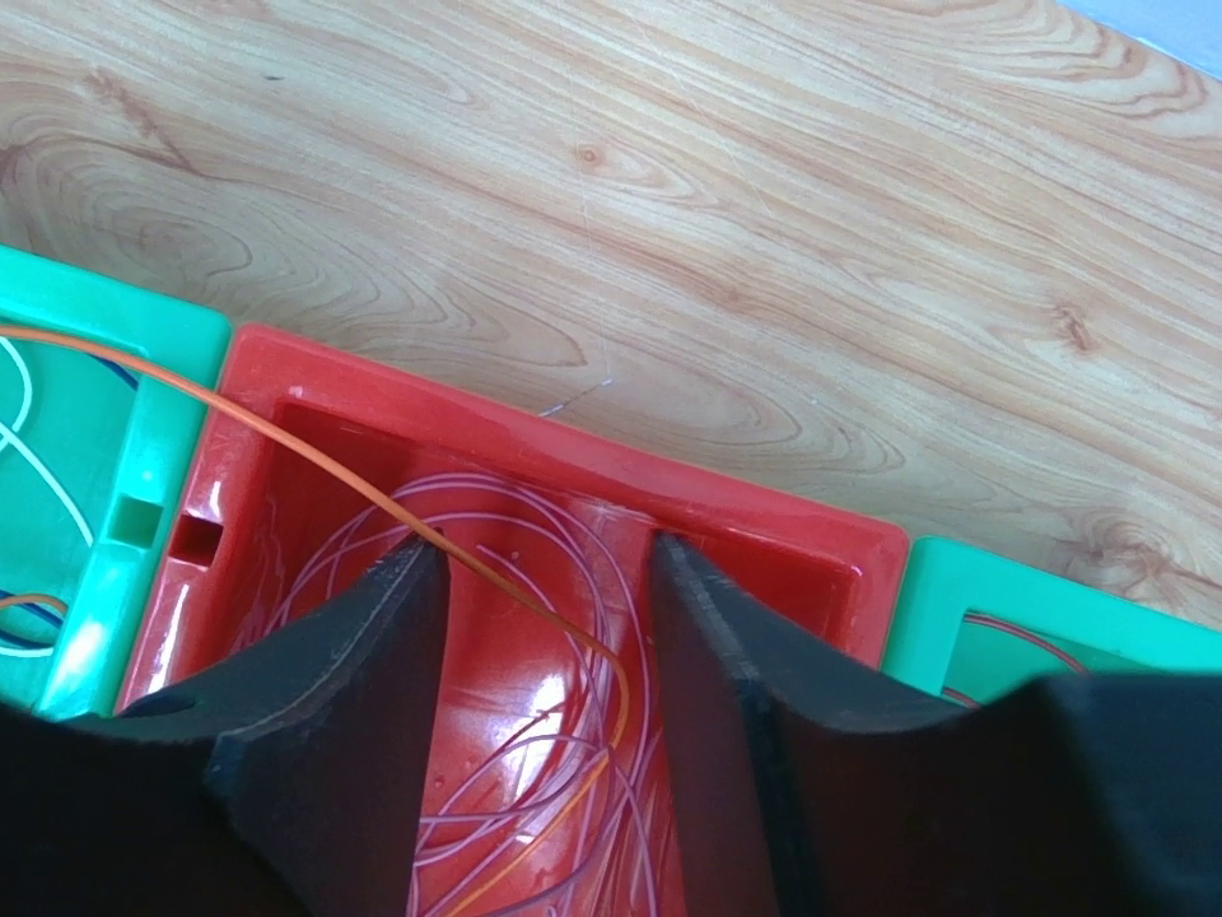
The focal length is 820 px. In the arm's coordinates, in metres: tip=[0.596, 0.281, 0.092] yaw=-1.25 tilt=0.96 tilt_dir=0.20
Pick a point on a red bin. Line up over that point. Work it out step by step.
Red bin: at (549, 431)
Where the gripper would land: (509, 539)
Error right in the image ≈ -0.002 m
Error up in the image ≈ 0.021 m
Image right, in the arm's axes = (cos(yaw), sin(yaw)) = (cos(-1.25), sin(-1.25)) = (0.315, -0.949)
Image up, in the arm's axes = (-sin(yaw), cos(yaw)) = (0.949, 0.315)
Move = error right * image right + error up * image up = -0.002 * (0.315, -0.949) + 0.021 * (0.949, 0.315) = (0.019, 0.009) m
Target = tip + move = (0.596, 0.281) + (0.019, 0.009) = (0.615, 0.290) m
Length of the move = sqrt(0.019^2 + 0.009^2) = 0.021 m
Lined up to begin with (within 0.02 m)? 0.021 >= 0.02, so no
